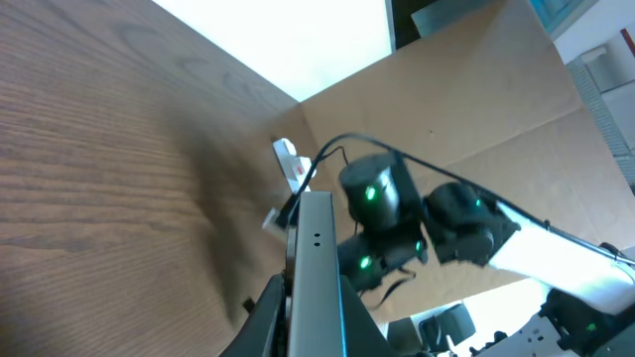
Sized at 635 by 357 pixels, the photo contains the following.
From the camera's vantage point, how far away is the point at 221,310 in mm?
353

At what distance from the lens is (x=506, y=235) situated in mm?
307

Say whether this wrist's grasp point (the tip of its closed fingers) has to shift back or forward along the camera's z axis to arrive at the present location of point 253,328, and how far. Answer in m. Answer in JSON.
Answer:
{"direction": "back", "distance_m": 0.031}

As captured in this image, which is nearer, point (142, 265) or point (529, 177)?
point (142, 265)

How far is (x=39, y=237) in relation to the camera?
217 millimetres

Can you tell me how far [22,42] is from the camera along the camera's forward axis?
0.265 metres

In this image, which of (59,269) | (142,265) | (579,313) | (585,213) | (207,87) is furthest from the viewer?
(585,213)

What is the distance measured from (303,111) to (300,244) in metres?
1.086

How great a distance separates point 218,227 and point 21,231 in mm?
217

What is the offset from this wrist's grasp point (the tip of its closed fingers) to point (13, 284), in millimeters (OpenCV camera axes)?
(-186, 30, 99)

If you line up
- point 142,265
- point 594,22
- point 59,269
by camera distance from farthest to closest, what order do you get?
point 594,22
point 142,265
point 59,269

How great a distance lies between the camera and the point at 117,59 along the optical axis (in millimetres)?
363

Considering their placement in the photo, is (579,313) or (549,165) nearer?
(579,313)

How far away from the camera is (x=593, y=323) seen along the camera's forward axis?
0.370 metres

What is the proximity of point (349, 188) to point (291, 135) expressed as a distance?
0.625 metres

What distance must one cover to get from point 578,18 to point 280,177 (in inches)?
83.34

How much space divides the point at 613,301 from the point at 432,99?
77.3 centimetres

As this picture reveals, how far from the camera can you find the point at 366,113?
1.075 metres

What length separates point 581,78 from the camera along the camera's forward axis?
2.507 metres

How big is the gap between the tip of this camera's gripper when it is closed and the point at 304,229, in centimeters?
1.9

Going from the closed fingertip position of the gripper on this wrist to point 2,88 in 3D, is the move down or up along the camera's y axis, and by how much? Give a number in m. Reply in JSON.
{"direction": "up", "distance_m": 0.100}

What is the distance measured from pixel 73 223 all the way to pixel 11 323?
0.249 ft

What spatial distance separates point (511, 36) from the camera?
93.9 cm

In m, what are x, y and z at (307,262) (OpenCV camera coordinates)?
(-0.003, 0.022, 0.085)

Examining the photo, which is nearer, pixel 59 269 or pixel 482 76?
pixel 59 269

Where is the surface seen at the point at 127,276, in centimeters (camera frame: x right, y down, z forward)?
(-16.1, 8.1, 26.6)

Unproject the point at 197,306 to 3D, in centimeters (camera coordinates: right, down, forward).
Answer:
(-12.4, 12.9, 32.3)
